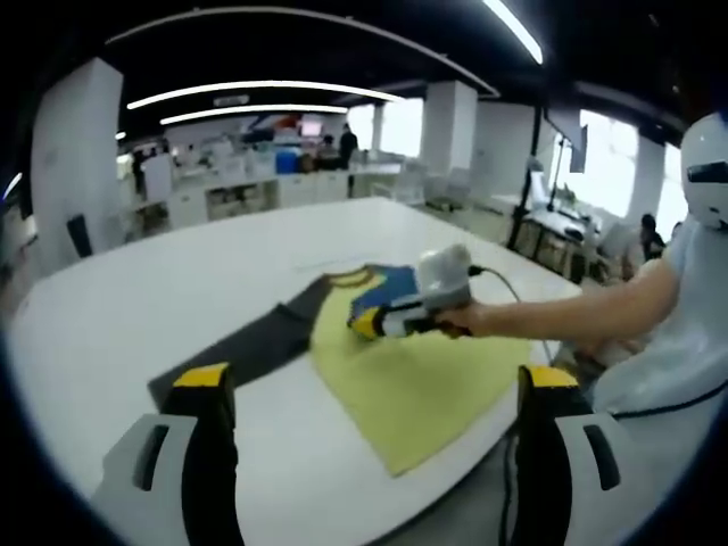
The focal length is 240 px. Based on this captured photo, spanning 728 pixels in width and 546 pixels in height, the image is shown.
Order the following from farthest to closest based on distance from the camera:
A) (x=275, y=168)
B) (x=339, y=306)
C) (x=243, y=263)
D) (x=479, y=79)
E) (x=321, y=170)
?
(x=479, y=79)
(x=321, y=170)
(x=275, y=168)
(x=243, y=263)
(x=339, y=306)

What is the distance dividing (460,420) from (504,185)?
17.064 ft

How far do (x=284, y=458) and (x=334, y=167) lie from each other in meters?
2.849

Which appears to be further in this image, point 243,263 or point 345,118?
point 345,118

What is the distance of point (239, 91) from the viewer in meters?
4.093

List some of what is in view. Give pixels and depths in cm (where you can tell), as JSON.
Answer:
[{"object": "white counter", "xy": [137, 302]}, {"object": "yellow template", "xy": [421, 381], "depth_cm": 33.7}]

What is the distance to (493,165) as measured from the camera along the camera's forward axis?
4.393m

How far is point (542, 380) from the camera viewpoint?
0.074 metres

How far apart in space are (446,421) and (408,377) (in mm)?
95

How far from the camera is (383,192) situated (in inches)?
96.87

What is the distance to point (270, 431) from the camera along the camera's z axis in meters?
0.238

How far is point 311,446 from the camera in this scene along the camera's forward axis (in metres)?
0.230

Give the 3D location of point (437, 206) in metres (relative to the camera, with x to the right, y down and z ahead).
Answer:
(1.196, -1.119, 4.357)

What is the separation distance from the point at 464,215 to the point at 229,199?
461.1 centimetres

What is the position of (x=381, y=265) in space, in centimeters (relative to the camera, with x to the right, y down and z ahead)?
(2.1, -0.1, 65.2)

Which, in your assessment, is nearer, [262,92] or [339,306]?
[339,306]

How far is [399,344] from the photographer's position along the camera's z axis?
1.338ft

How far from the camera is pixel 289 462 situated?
20.5cm
